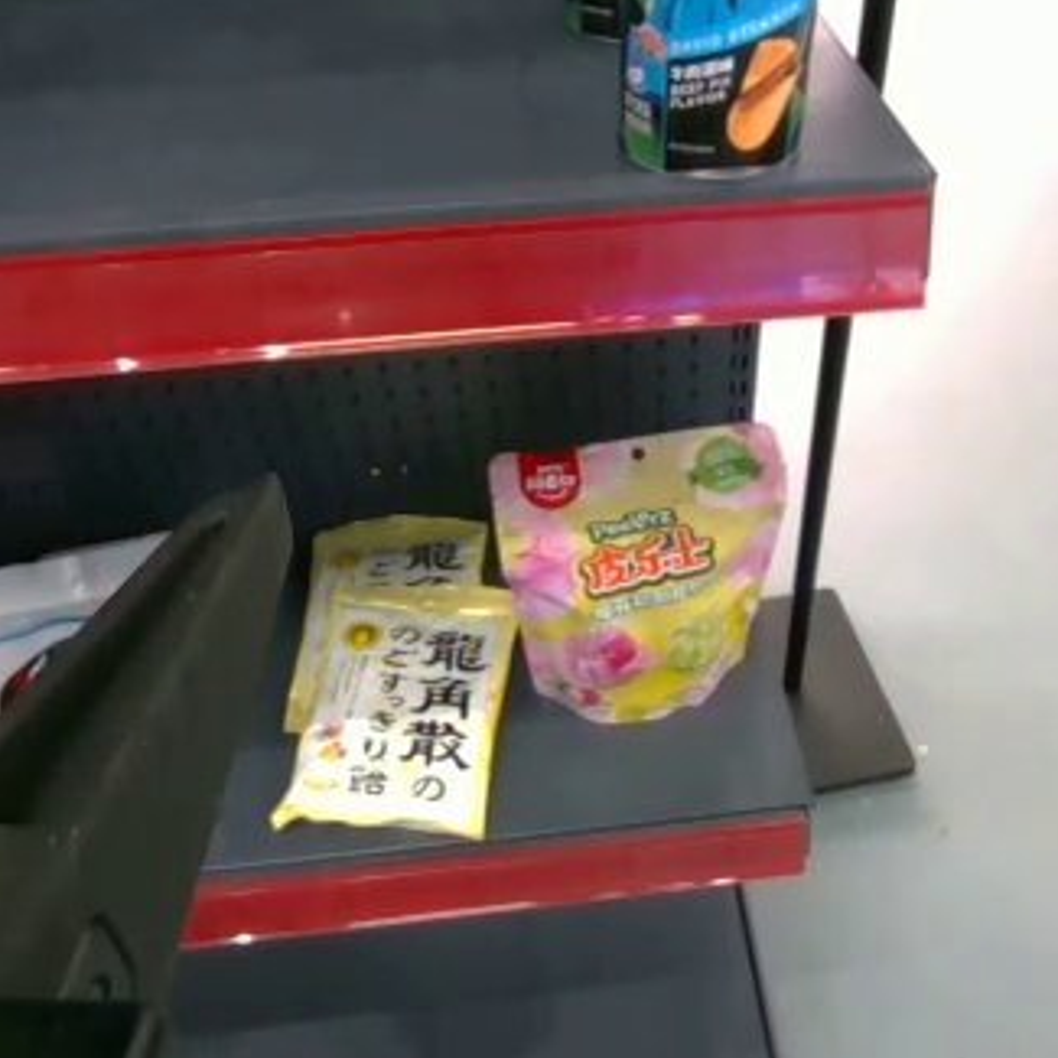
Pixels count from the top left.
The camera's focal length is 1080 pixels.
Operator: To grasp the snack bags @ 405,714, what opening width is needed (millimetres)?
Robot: 120mm
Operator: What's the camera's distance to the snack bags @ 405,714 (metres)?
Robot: 0.708m
